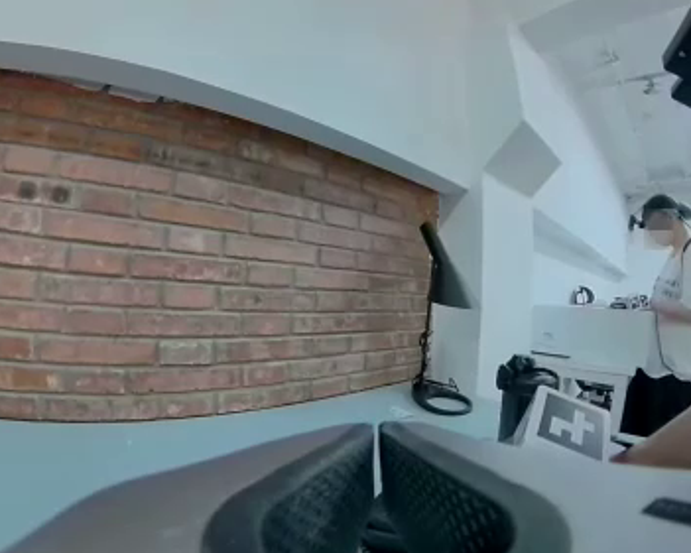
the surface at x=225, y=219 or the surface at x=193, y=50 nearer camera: the surface at x=193, y=50
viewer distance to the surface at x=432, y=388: 82 cm
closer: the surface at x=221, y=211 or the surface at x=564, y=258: the surface at x=221, y=211
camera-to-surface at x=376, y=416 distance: 68 cm
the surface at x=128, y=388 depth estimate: 52 cm
